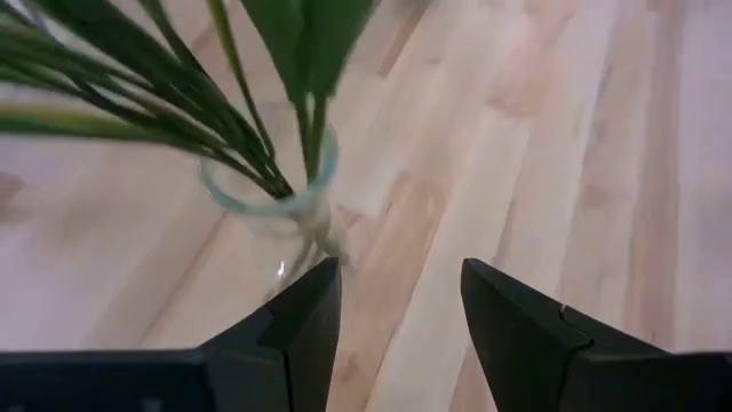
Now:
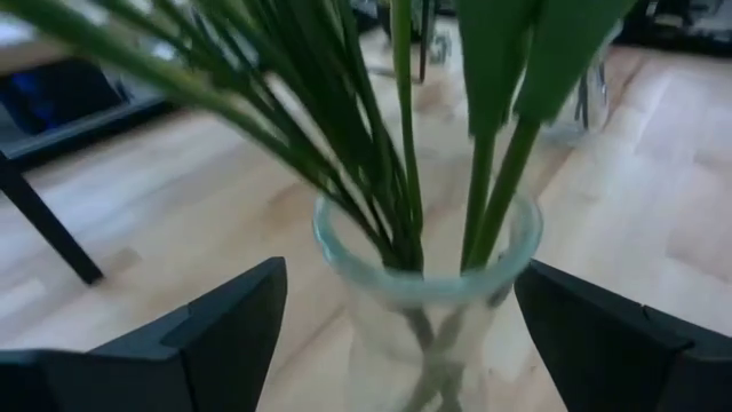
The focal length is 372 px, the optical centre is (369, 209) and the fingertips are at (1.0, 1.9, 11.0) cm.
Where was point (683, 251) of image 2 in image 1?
[496, 98]
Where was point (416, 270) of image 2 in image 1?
[290, 194]
